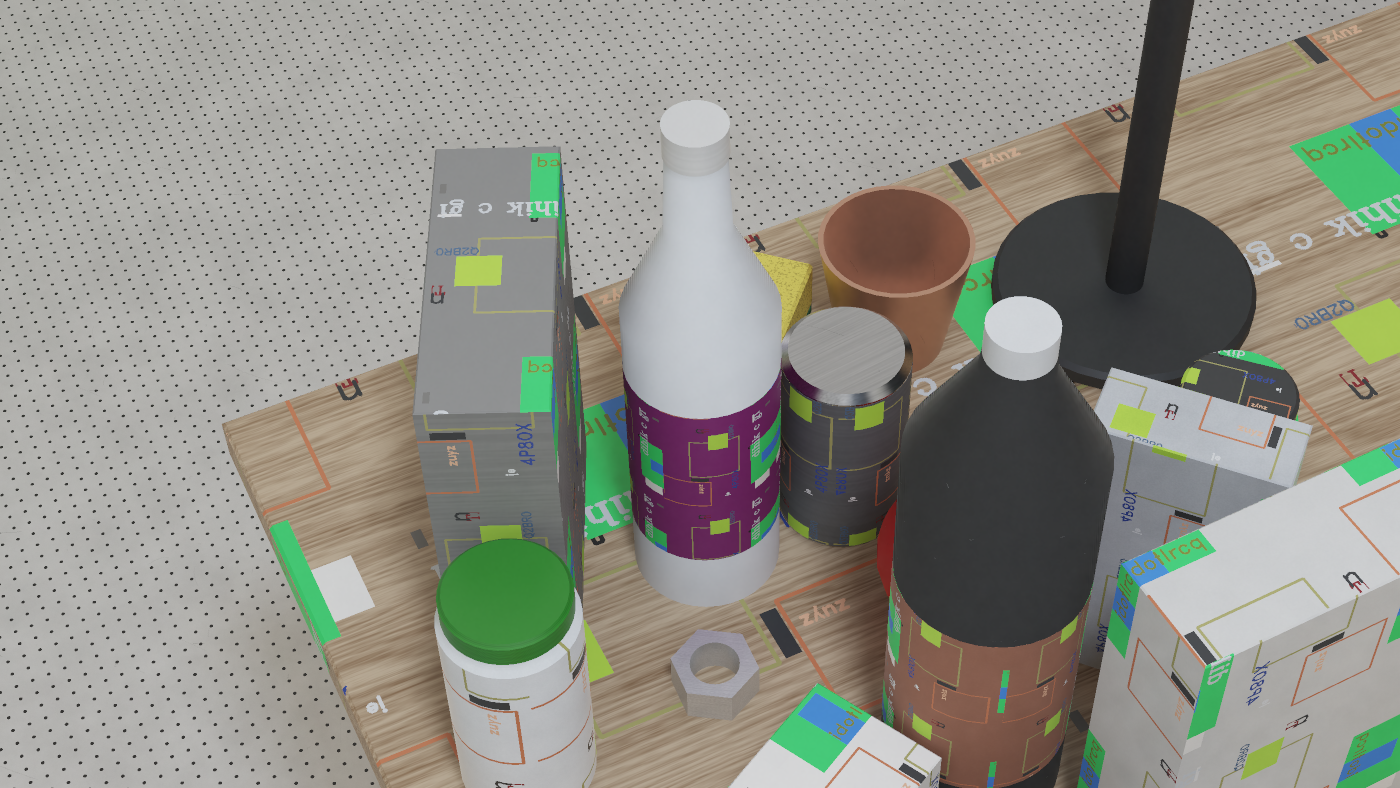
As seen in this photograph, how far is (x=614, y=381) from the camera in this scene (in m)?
1.30

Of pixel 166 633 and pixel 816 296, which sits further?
pixel 166 633

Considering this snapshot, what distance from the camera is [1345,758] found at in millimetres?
1059

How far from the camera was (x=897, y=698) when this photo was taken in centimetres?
106.8

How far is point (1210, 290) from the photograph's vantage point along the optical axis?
4.333 feet

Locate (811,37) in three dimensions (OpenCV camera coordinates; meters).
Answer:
(0.121, -0.386, 2.526)

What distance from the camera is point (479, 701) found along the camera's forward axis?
1.04 m

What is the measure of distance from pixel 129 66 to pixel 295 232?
13.00 inches

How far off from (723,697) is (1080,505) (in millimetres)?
267

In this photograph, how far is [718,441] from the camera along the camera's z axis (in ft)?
3.61

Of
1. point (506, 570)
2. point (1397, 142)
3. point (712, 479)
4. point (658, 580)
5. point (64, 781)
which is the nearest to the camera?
point (506, 570)

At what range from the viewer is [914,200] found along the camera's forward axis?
1.29 m

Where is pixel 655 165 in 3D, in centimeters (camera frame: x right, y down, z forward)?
(-4.6, -23.5, 239.9)

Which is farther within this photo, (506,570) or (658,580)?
(658,580)

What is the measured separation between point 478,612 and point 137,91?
5.273ft

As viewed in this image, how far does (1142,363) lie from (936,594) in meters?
0.35

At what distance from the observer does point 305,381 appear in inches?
87.20
